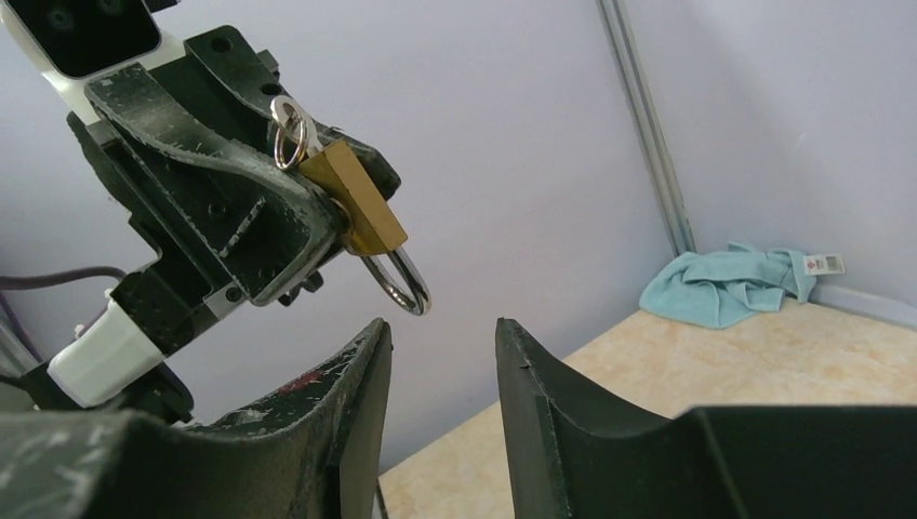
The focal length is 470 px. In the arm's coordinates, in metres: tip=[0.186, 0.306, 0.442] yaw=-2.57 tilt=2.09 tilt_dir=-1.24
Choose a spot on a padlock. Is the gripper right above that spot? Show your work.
Padlock: at (332, 168)
Spot straight below the gripper: (446, 327)
Error right in the image ≈ -0.007 m
Error up in the image ≈ -0.017 m (measured in the arm's xy plane; from this camera angle, the point appears above the landing spot)
Image right, in the arm's axes = (cos(yaw), sin(yaw)) = (cos(-2.57), sin(-2.57)) = (-0.841, -0.541)
Image up, in the arm's axes = (-sin(yaw), cos(yaw)) = (0.541, -0.841)
Move = error right × image right + error up × image up = -0.007 × (-0.841, -0.541) + (-0.017) × (0.541, -0.841) = (-0.003, 0.018) m
Target = tip + move = (0.186, 0.306) + (-0.003, 0.018) = (0.183, 0.324) m
Length of the move = √((-0.003)² + 0.018²) = 0.018 m
Lined up (within 0.02 m)? 0.018 < 0.02, so yes
